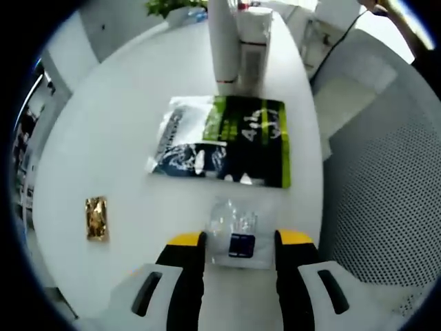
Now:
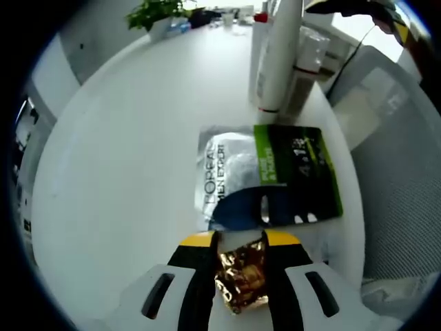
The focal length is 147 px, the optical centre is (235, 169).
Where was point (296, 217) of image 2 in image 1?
[228, 175]
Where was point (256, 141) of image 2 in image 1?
[211, 108]
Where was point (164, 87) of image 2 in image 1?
[159, 67]
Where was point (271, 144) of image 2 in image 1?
[222, 111]
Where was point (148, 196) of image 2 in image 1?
[122, 146]
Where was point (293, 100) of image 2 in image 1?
[247, 71]
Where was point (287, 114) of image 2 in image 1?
[246, 85]
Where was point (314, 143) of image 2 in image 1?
[271, 114]
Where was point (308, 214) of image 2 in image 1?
[243, 175]
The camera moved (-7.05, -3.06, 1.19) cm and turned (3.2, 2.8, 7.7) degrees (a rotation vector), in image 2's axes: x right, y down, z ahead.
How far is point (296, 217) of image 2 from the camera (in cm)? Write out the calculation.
Match in image 1: (228, 175)
Lens distortion: too large to triangulate
Depth ~ 12.7 cm
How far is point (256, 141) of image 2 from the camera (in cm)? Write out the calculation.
Match in image 1: (211, 108)
Lens distortion: too large to triangulate
Depth ~ 16.0 cm
